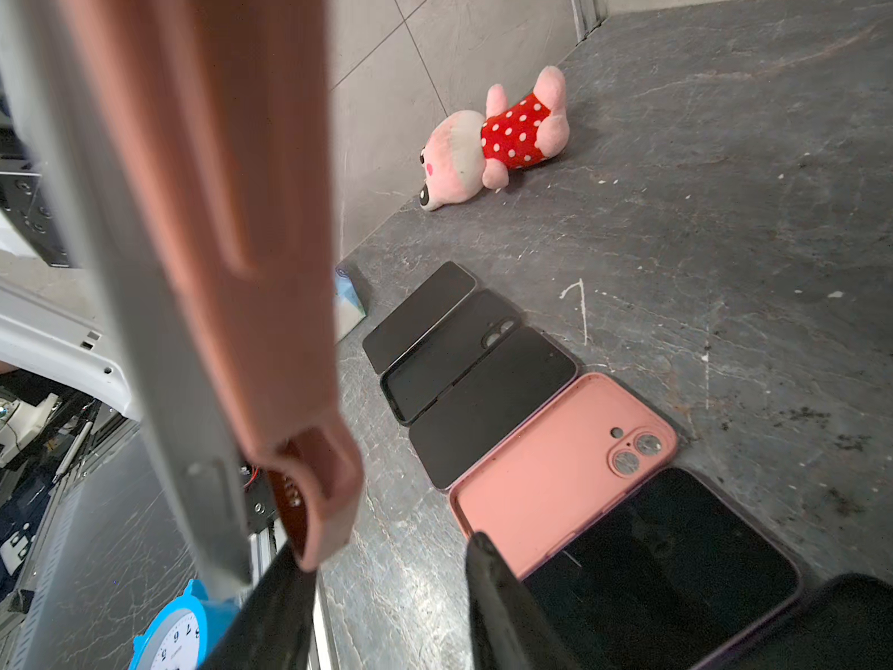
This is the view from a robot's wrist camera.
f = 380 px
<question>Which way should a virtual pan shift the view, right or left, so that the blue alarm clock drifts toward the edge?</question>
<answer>Right.</answer>
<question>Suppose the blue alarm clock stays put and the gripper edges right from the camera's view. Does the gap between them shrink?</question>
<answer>No.</answer>
